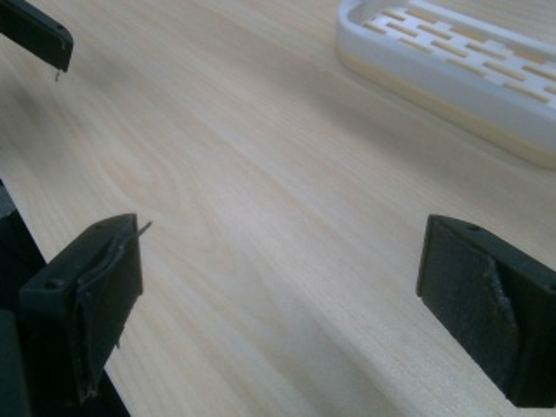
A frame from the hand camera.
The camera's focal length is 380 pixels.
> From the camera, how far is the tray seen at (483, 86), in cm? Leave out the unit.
18.2
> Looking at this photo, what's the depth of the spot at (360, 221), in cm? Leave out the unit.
17.3
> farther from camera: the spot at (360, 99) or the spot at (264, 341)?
spot at (360, 99)
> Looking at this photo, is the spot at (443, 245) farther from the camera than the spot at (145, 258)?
No.
